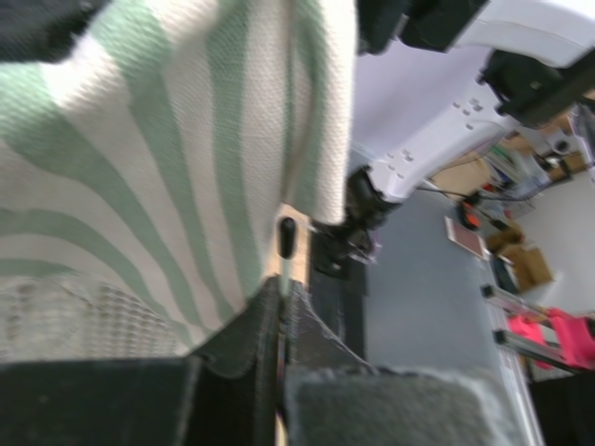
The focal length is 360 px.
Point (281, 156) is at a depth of 78 mm.
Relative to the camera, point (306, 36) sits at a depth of 59 mm.
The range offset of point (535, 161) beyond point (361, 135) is 559 mm.
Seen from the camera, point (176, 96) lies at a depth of 68 mm.
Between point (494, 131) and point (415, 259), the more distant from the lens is point (415, 259).
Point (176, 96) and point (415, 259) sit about 757 mm from each other.
